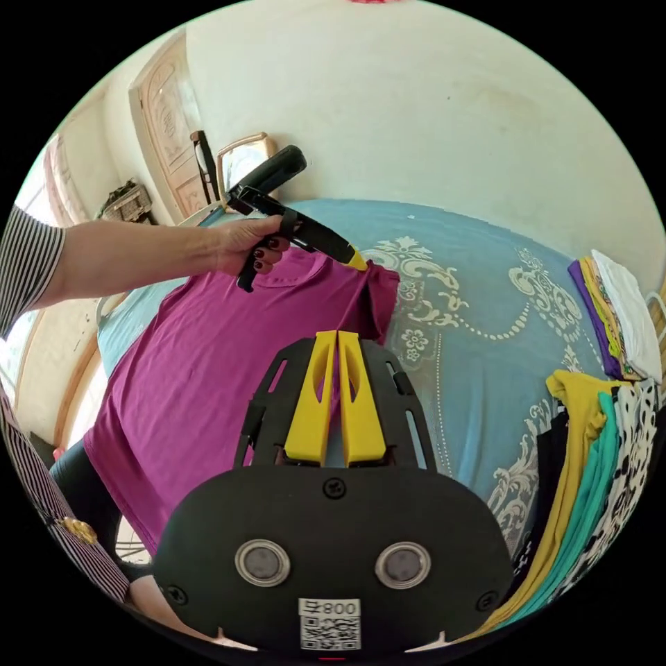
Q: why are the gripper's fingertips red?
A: They're not red, they're yellow.
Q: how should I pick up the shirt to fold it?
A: Pinch both shoulders and lift gently.
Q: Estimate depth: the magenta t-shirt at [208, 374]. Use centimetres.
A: Maybe 29 centimeters.
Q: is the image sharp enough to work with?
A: Yes, it's well lit and mostly sharp, though the fisheye lens distorts the edges.
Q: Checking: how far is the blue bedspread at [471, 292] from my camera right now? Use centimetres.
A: Looks like 33 centimeters.
